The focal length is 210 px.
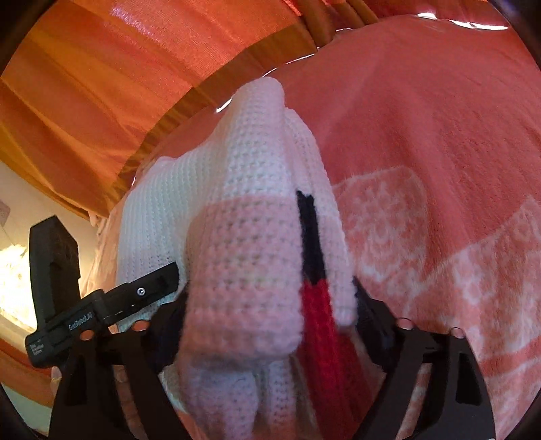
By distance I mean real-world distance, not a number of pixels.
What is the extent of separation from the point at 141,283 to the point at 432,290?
0.17 meters

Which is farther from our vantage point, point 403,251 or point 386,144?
point 386,144

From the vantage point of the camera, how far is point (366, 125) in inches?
6.03

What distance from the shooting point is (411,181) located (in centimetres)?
11.3

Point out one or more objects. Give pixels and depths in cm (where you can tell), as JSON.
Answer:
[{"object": "black-and-red strip", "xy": [316, 288]}, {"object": "patterned pink blanket", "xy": [440, 220], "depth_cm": 9.4}]

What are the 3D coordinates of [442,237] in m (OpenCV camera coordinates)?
(0.102, 0.008, 0.090)

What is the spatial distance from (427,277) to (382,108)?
0.15 meters

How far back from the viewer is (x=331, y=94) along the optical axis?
19.7cm

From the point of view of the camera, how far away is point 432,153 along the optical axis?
0.360 ft

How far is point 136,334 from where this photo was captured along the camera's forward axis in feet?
0.19

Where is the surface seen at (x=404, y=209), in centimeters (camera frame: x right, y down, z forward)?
(8.5, -0.9, 11.0)

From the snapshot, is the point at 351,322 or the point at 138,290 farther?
the point at 138,290

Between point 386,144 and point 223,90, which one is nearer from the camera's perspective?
point 386,144

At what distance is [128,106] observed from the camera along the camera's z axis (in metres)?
0.38

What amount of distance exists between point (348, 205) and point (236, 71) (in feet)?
1.24

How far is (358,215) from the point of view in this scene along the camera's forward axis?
0.13m

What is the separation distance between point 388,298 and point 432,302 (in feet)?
0.09

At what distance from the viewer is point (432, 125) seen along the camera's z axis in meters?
0.12
